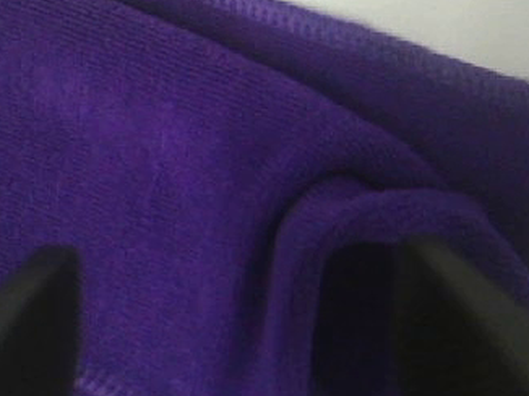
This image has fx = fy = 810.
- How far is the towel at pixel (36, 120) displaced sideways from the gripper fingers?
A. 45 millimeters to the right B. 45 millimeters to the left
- B.
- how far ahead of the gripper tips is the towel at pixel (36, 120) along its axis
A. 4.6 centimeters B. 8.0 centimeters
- B.
